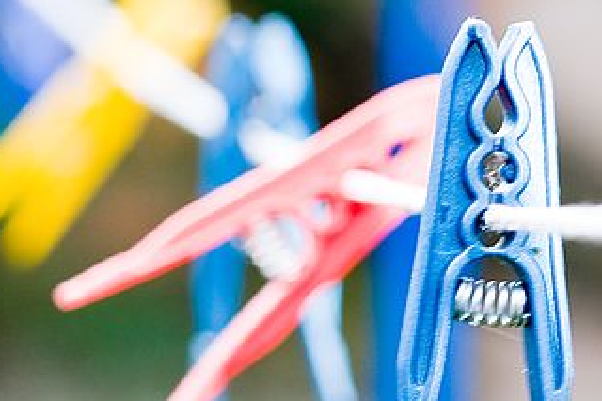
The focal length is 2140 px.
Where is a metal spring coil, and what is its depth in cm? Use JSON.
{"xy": [491, 302], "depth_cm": 30.4}
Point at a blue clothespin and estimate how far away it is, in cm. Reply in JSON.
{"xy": [467, 243], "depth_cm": 30.3}
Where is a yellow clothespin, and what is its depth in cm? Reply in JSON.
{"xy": [83, 119], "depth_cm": 45.1}
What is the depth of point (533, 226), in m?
0.303
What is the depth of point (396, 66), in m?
0.467
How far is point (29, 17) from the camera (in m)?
0.462
